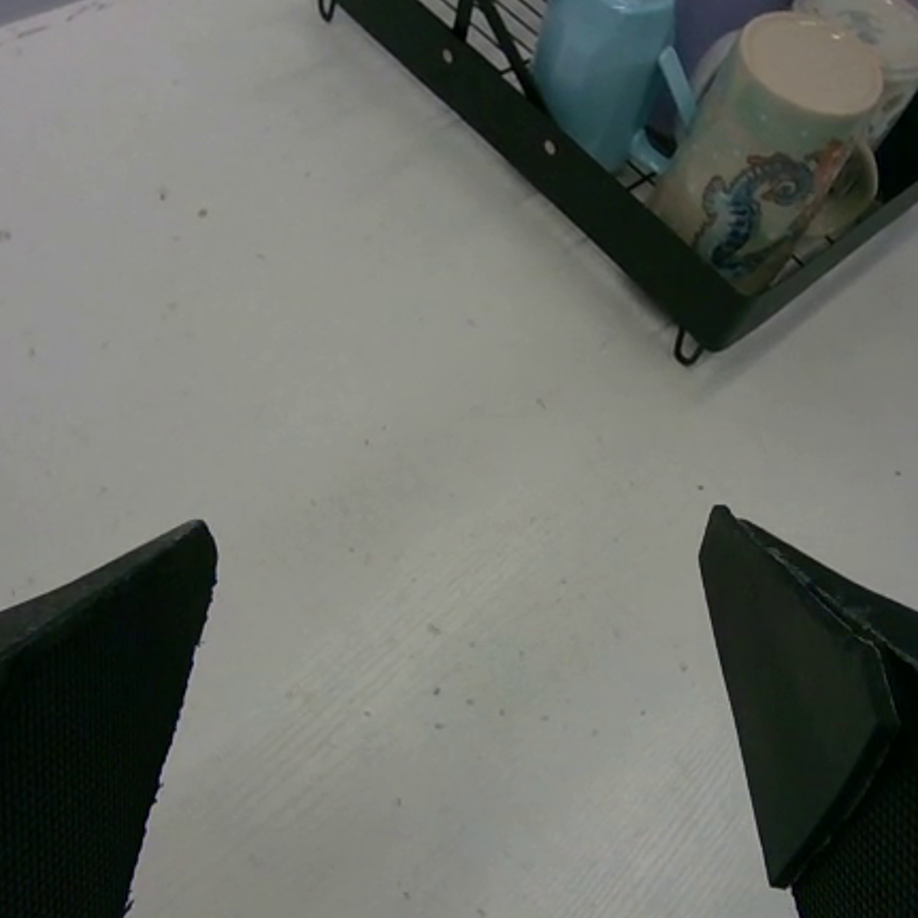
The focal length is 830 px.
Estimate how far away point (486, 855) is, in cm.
35.6
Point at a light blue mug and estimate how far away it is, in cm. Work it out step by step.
Location: (603, 54)
Edge pixels: (536, 76), (674, 52)
Size in pixels = √((674 − 536)² + (76 − 52)²) = 140 px
Actual size ≈ 8.1 cm
Distance from the camera = focal length × actual size ÷ size in pixels = 830 × 8.1 ÷ 140 = 48.0 cm
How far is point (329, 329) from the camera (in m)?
0.470
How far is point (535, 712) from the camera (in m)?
0.388
